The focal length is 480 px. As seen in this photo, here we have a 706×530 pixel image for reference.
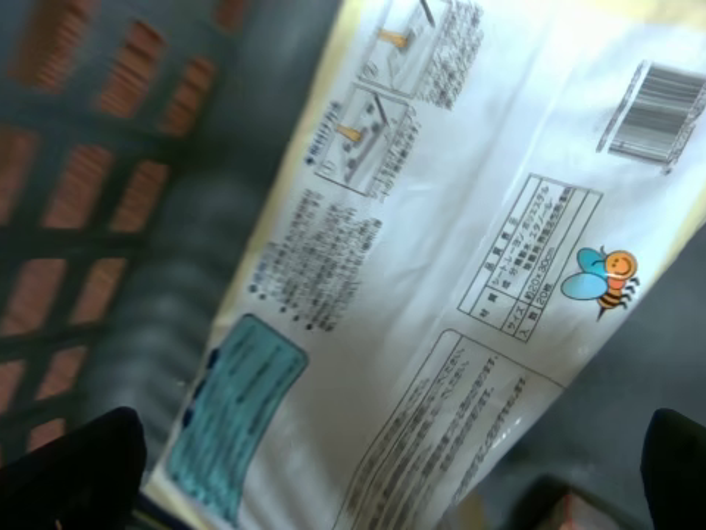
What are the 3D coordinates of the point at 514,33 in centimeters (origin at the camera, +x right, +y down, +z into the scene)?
(4.6, -6.6, 13.3)

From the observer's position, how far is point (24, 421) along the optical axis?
15.8 centimetres

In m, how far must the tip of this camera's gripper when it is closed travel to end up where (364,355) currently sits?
0.049

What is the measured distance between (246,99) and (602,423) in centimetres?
16.1

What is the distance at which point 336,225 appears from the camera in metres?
0.153

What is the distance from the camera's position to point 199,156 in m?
0.163

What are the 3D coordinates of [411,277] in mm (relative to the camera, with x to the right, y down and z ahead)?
(17, 4, 141)

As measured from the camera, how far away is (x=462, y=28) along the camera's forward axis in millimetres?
141

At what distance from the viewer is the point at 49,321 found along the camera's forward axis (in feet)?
0.483

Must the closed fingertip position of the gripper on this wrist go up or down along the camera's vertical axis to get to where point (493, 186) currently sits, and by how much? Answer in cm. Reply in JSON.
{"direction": "up", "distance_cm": 5.6}

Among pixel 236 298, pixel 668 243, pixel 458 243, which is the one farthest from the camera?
pixel 236 298

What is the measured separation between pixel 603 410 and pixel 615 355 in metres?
0.019

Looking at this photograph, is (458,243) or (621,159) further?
(458,243)

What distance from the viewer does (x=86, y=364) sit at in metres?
0.171

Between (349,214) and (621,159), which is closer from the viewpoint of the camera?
(621,159)

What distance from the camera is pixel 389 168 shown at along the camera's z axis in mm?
148

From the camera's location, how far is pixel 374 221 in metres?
0.148

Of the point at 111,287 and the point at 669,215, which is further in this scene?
the point at 111,287

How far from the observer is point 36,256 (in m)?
0.133

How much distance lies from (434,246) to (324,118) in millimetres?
56

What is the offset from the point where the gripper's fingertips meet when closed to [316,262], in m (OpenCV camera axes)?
(-0.017, -0.035, 0.059)

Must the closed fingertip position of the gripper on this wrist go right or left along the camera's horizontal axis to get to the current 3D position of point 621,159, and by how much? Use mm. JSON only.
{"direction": "right", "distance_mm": 62}

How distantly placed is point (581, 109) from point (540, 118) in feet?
0.035

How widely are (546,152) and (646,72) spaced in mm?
30

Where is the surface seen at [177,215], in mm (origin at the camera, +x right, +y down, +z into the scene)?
(-60, -17, 168)

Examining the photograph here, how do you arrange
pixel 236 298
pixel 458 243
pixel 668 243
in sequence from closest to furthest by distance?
1. pixel 668 243
2. pixel 458 243
3. pixel 236 298

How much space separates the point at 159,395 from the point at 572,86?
0.182m
